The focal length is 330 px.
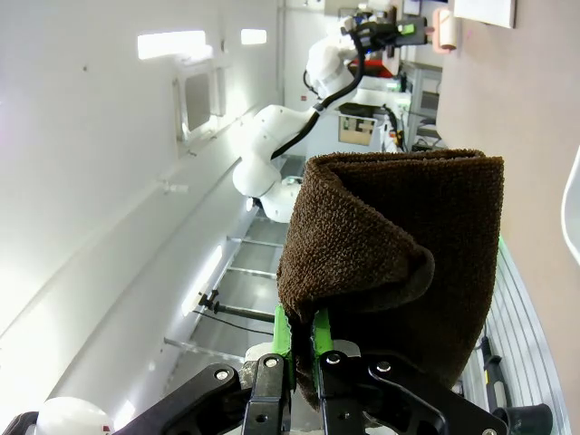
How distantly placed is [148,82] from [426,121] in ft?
6.81

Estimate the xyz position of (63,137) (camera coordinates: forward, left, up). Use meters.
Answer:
(1.511, 1.274, 0.492)

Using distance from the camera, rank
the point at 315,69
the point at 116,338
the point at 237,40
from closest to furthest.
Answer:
the point at 315,69, the point at 116,338, the point at 237,40

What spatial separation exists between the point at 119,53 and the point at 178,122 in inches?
37.50

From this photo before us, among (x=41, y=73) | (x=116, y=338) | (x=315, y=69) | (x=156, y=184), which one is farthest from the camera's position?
(x=156, y=184)

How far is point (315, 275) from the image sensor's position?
11.0cm

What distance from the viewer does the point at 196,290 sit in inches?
134.99

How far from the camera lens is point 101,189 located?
1907mm

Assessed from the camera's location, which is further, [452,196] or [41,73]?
[41,73]

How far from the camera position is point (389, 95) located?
80.18 inches

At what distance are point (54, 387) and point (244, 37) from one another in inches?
162.65

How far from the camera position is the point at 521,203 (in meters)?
0.40

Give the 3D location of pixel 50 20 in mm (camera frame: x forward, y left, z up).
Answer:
(1165, 1278, 1090)

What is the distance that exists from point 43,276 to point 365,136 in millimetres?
2978

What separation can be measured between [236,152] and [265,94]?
1297 millimetres

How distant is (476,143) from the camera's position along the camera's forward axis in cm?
59.3

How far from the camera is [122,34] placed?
177.6 centimetres

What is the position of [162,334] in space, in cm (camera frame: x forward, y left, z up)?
(288.6, 121.6, -106.2)

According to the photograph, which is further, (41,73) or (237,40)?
(237,40)

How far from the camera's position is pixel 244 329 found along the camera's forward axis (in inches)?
141.09

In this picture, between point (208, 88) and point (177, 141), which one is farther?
point (208, 88)

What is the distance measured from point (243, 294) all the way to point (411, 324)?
388.5 cm

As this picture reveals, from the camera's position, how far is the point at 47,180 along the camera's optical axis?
1.44 m
